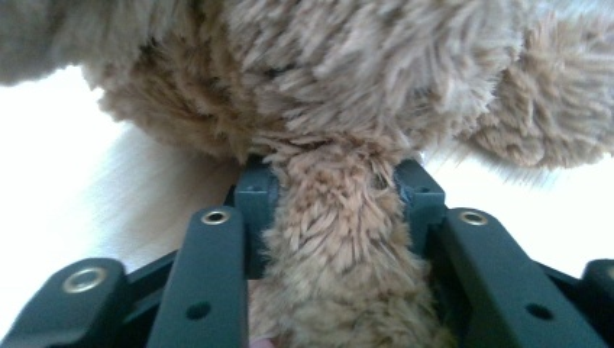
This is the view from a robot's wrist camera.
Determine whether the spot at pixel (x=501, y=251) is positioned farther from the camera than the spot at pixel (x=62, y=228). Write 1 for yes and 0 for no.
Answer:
0
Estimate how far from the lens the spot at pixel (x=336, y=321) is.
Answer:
Around 7 cm.
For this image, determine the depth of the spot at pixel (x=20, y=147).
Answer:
Around 12 cm.
